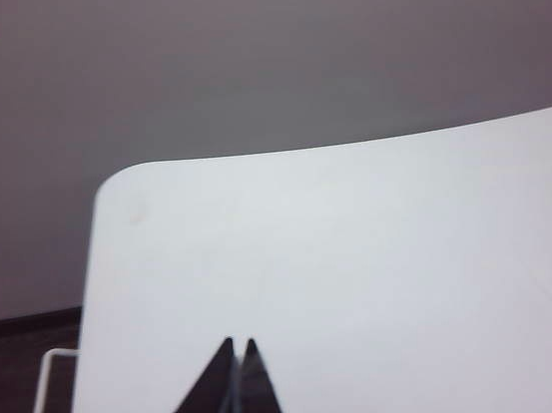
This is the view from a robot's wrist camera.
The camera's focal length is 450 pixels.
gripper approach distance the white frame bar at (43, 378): 15.2 cm.
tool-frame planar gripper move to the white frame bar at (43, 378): Left: 16.6 cm / down: 21.2 cm.
